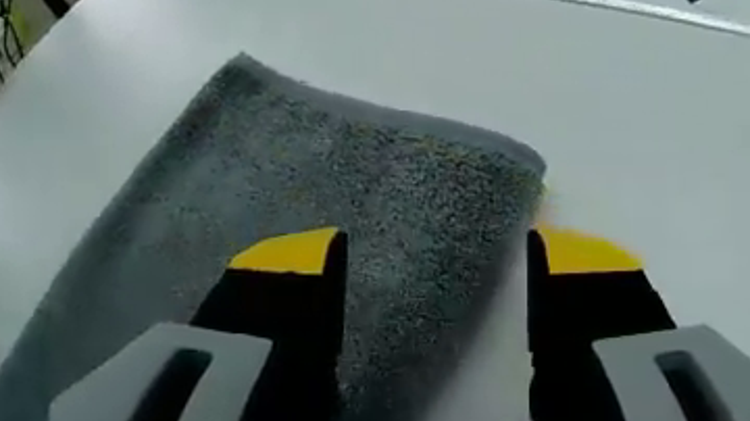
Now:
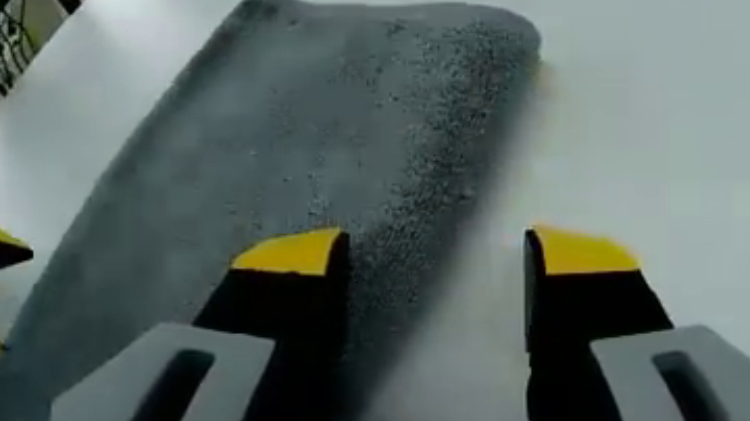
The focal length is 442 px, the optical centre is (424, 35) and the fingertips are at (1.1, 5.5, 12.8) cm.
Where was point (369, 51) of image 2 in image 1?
[356, 165]
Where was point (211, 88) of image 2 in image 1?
[192, 162]
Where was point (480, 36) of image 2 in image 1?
[480, 173]
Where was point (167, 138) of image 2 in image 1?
[151, 206]
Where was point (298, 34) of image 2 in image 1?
[284, 118]
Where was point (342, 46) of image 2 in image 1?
[331, 148]
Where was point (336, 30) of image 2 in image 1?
[323, 125]
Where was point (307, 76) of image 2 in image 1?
[295, 171]
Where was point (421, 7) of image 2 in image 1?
[417, 117]
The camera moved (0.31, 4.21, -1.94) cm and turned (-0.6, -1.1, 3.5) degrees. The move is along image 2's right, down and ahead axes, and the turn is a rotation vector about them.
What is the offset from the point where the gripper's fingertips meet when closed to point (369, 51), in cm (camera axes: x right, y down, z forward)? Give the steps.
In image 1: (356, 165)
Lens distortion: small
With the camera's turn undone = (356, 165) rotated by (0.6, 1.1, -3.5) degrees = (373, 163)
Shift in y = 163 − 51 = 112 px
Pixels from centre = 163 − 35 = 128 px
Depth = (focal length × move down − pixels from centre × move ahead) ÷ shift = (442 × 4.21 − 128 × (-1.94)) ÷ 112 = (1860.82 − (-248.32)) ÷ 112 = 2109.14 ÷ 112 = 18.8 cm
Right of the camera = (x − centre x) × depth ÷ focal length = (369 − 424) × 18.8 ÷ 442 = -2.3 cm
Down from the camera = (y − centre y) × depth ÷ focal length = (51 − 35) × 18.8 ÷ 442 = 0.7 cm
From the fingertips = (right, down, depth) − fingertips = (-2.3, 0.7, 18.8) − (1.1, 5.5, 12.8) = (-3.4, -4.8, 6.0) cm
Would the fingertips close on that exact spot? no
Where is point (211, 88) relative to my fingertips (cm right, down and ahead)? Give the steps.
In image 1: (192, 162)
Lens distortion: too large to triangulate
Depth ≈ 21.2 cm
Right of the camera ≈ -11.2 cm
Down from the camera ≈ 2.8 cm
From the fingertips = (right, down, depth) − fingertips = (-11.2, 2.8, 21.2) − (1.1, 5.5, 12.8) = (-12.3, -2.7, 8.4) cm
Would the fingertips close on that exact spot? no
